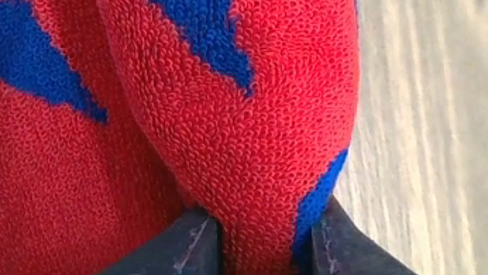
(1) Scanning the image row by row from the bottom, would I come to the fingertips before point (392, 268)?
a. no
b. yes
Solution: a
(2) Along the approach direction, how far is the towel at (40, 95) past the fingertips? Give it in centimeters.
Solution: 0.5 centimeters
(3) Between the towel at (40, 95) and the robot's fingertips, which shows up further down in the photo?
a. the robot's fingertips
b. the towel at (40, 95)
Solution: a
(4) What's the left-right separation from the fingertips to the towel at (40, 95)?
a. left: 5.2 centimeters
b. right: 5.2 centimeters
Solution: a
